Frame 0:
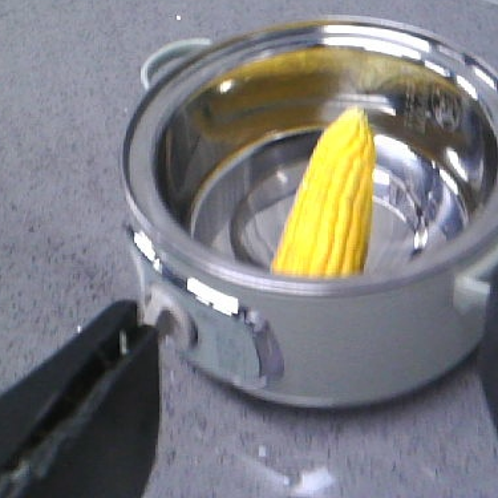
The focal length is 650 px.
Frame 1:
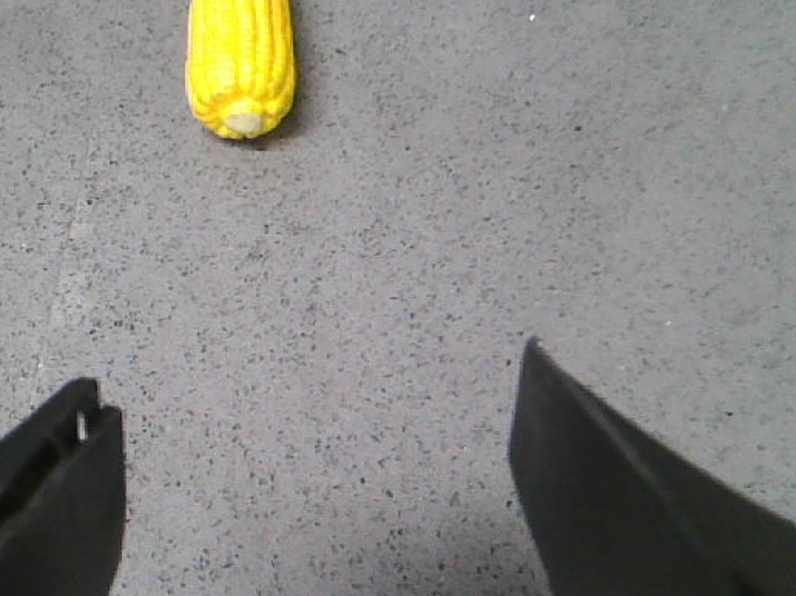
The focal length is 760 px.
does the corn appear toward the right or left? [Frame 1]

Left

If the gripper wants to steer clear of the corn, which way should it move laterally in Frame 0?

Left

